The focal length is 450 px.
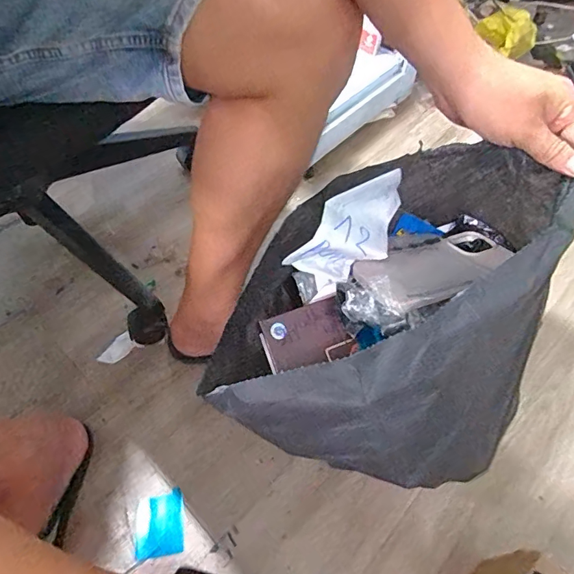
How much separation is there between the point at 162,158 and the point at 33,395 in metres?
0.506

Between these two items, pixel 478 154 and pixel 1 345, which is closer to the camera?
pixel 478 154

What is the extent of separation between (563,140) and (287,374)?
306 millimetres

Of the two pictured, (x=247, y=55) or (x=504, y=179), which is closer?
(x=247, y=55)

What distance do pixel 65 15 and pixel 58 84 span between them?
68 millimetres

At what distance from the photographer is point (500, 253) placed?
46.0cm

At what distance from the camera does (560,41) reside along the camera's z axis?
3.699 ft

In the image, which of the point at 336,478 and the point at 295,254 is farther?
the point at 336,478

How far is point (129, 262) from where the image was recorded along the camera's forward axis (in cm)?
82.5

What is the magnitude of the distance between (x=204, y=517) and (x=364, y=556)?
0.689 ft

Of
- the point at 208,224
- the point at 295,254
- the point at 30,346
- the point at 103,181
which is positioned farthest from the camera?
the point at 103,181

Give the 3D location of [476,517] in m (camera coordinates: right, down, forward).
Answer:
(0.248, 0.301, 0.602)

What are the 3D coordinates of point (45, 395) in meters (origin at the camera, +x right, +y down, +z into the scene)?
(-0.363, 0.161, 0.695)

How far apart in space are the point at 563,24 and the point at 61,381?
1.426 metres

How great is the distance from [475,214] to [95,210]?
71.5cm

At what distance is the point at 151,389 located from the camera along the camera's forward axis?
0.699m

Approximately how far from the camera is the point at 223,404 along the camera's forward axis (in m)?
0.394

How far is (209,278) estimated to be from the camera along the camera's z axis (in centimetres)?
58.0

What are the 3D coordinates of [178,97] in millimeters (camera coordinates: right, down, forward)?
(-103, -179, 419)

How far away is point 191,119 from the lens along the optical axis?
102.2cm

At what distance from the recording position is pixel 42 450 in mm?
550

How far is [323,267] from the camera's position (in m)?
0.447

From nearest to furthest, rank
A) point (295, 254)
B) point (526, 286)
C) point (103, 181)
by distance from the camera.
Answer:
point (526, 286) → point (295, 254) → point (103, 181)
